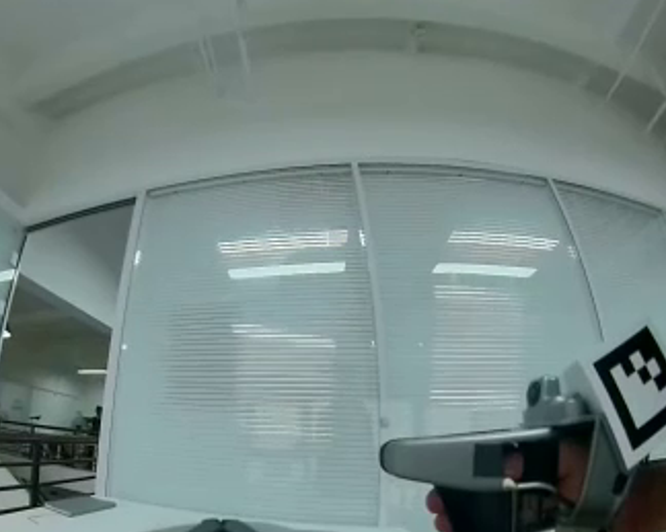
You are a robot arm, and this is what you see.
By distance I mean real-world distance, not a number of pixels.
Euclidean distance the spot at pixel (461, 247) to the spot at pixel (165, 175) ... 1.43 meters
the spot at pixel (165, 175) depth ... 1.50 meters
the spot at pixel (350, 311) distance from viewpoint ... 1.22 meters
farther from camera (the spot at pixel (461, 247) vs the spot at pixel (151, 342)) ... The spot at pixel (461, 247)
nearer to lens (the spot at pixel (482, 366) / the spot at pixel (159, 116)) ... The spot at pixel (482, 366)
